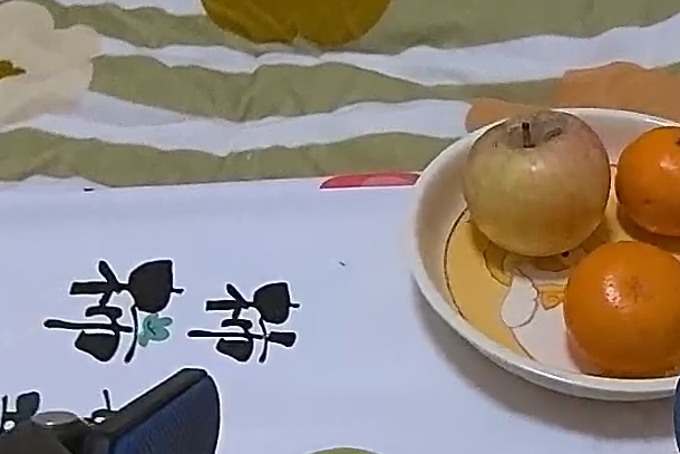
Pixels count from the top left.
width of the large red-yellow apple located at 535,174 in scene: 6.9 cm.
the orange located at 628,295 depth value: 34.1 cm.
